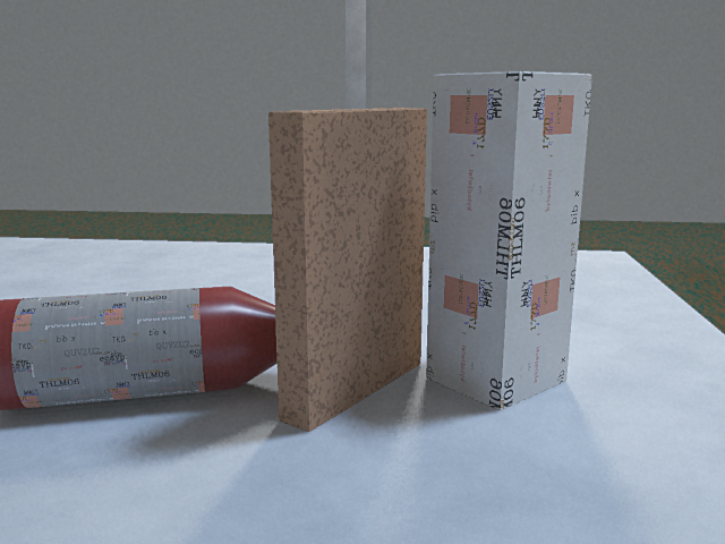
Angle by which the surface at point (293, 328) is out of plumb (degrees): 0°
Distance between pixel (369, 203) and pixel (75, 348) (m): 0.19 metres
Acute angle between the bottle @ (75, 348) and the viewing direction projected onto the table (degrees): 77°
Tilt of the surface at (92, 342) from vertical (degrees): 25°
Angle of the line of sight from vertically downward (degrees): 75°
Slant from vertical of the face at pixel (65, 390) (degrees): 26°
